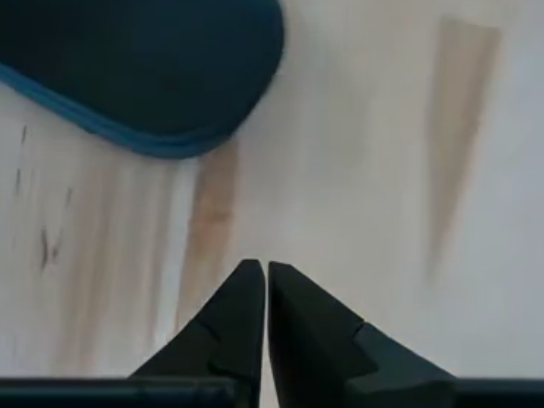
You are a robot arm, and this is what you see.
**Question:** How far is the spot at column 266, row 209 from where the picture was taken? [inches]
**Answer:** 7.6

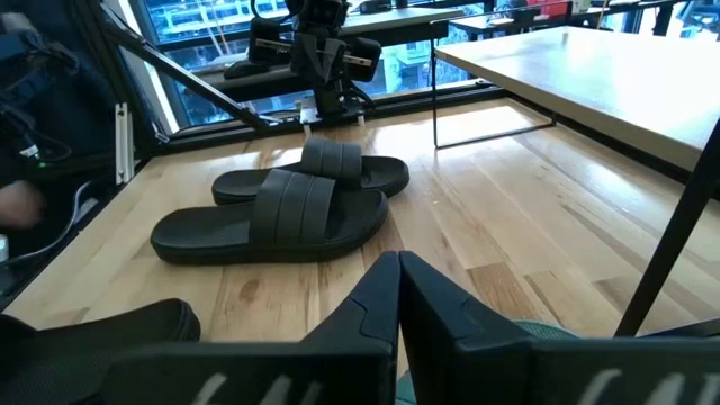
**Question:** How far is the spot at column 367, row 208 from where the picture was taken? [inches]
**Answer:** 15.7

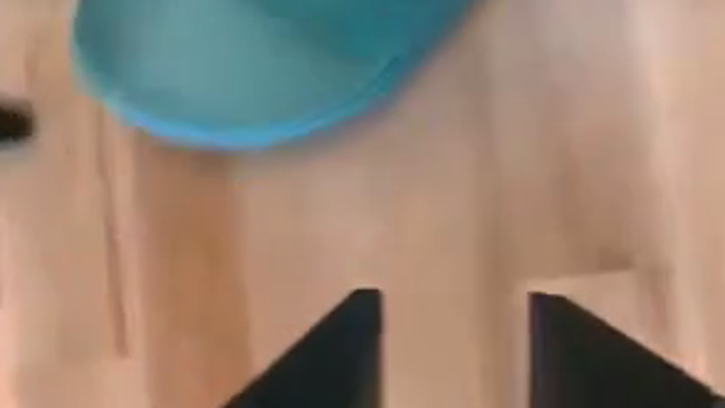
**Question:** How far is the spot at column 28, row 3 from where the picture was taken? [inches]
**Answer:** 11.8

